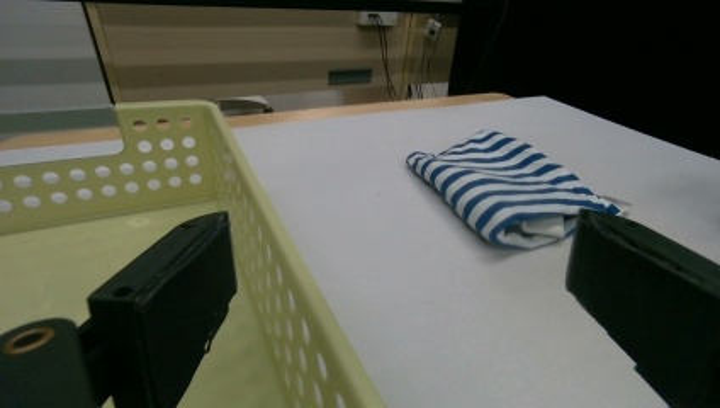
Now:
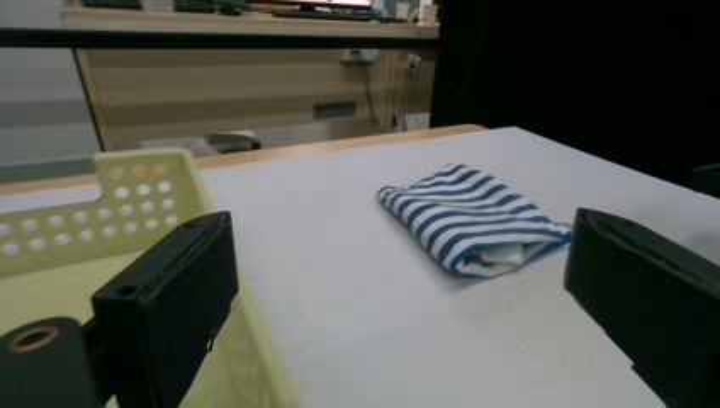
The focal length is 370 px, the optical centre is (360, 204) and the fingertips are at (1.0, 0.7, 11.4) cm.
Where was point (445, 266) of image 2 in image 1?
[484, 235]
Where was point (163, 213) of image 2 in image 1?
[187, 170]
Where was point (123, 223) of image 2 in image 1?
[146, 180]
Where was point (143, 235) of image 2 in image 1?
[166, 193]
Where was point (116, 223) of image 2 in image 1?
[139, 179]
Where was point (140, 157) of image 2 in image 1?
[163, 109]
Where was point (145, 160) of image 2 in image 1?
[168, 113]
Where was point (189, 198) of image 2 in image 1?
[215, 154]
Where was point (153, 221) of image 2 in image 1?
[177, 179]
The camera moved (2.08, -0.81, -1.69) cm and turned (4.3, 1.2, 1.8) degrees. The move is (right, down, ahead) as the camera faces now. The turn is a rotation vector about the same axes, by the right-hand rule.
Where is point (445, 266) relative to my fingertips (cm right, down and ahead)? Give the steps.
Same point in image 1: (484, 235)
Lens distortion: small
Without the rotation = (484, 235) rotated by (-4.3, -1.2, -1.8) degrees = (478, 259)
Shift in x = 478 - 445 = 33 px
Pixels from centre = 478 - 360 = 118 px
Depth = (focal length × move right - pixels from centre × move ahead) / shift = (370 × 2.08 - 118 × (-1.69)) / 33 = (769.6 - (-199.42)) / 33 = 969.02 / 33 = 29.4 cm
Right of the camera = (x - centre x) × depth / focal length = (445 - 360) × 29.4 / 370 = 6.8 cm
Down from the camera = (y - centre y) × depth / focal length = (266 - 204) × 29.4 / 370 = 4.9 cm
Offset = (right, down, depth) - fingertips = (6.8, 4.9, 29.4) - (1.0, 0.7, 11.4) = (5.8, 4.2, 18.0) cm
Would closing now pinch that exact spot? no
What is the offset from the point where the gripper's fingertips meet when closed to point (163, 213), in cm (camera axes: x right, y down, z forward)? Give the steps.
Same point in image 1: (187, 170)
Lens distortion: small
Without the rotation = (187, 170) rotated by (-4.3, -1.2, -1.8) degrees = (178, 203)
Shift in x = 178 - 163 = 15 px
Pixels from centre = 178 - 360 = -182 px
Depth = (focal length × move right - pixels from centre × move ahead) / shift = (370 × 2.08 - (-182) × (-1.69)) / 15 = (769.6 - 307.58) / 15 = 462.02 / 15 = 30.8 cm
Right of the camera = (x - centre x) × depth / focal length = (163 - 360) × 30.8 / 370 = -16.4 cm
Down from the camera = (y - centre y) × depth / focal length = (213 - 204) × 30.8 / 370 = 0.7 cm
Offset = (right, down, depth) - fingertips = (-16.4, 0.7, 30.8) - (1.0, 0.7, 11.4) = (-17.4, 0.0, 19.4) cm
Would closing now pinch that exact spot? no
